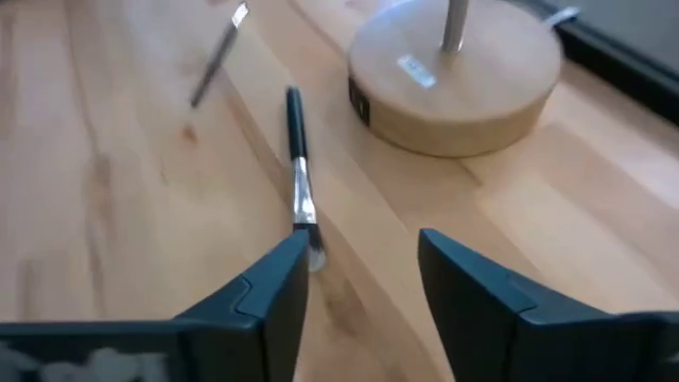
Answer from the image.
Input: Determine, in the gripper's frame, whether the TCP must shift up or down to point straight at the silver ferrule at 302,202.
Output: down
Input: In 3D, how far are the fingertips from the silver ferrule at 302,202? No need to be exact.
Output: about 4 inches
